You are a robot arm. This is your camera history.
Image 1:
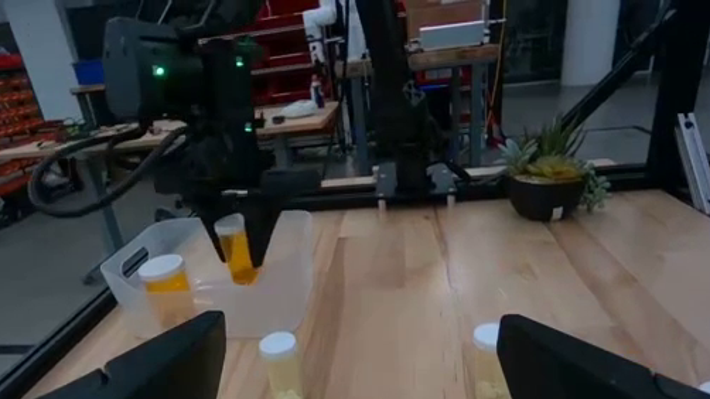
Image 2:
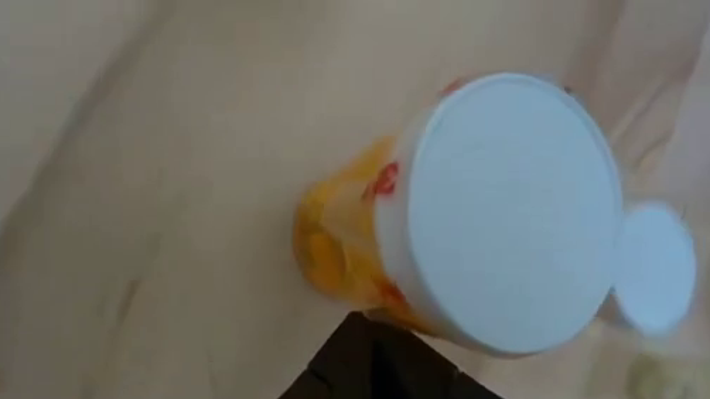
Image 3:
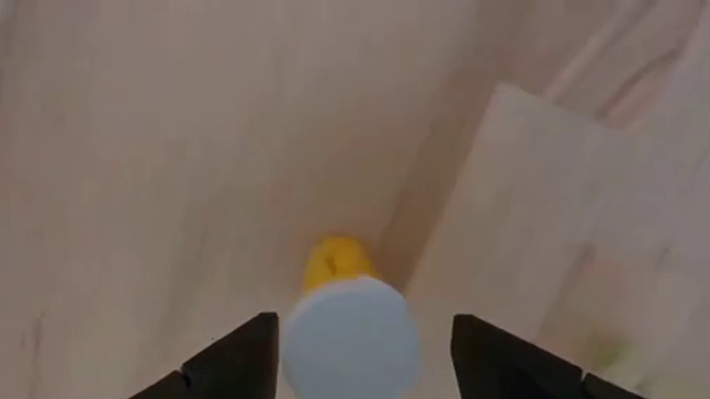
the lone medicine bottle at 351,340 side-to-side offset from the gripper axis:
Left: 6 millimeters.
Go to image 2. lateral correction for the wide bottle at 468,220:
Right.
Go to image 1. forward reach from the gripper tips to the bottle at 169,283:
318 millimeters.
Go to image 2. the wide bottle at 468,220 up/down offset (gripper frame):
Up: 38 millimeters.
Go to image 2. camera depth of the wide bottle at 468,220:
68 millimeters.
